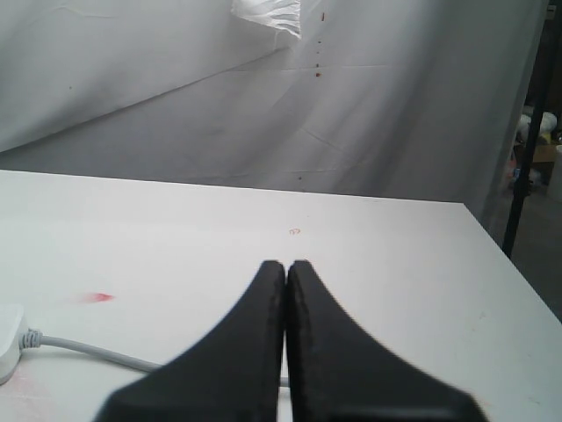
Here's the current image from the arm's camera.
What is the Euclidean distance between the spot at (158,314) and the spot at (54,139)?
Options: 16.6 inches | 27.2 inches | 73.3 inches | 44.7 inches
27.2 inches
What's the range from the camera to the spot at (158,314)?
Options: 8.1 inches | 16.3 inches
16.3 inches
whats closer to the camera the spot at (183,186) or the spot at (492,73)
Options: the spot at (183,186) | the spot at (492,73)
the spot at (183,186)
